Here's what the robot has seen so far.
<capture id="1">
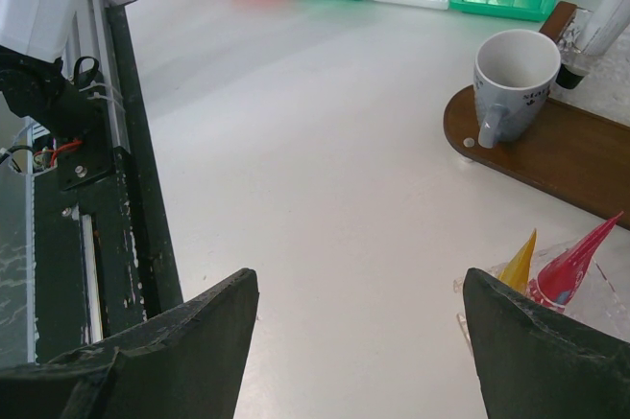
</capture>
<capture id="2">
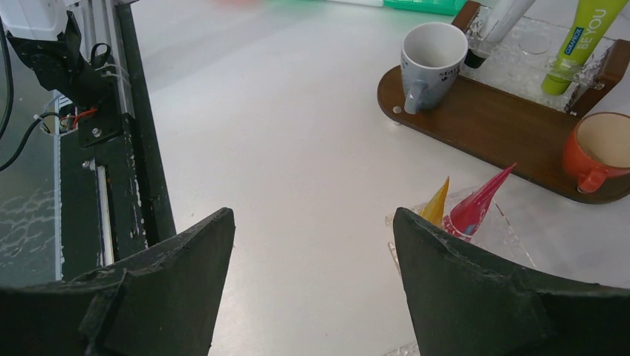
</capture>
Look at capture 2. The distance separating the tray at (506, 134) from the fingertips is 0.336 meters.
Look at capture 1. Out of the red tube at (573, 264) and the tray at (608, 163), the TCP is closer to the red tube.
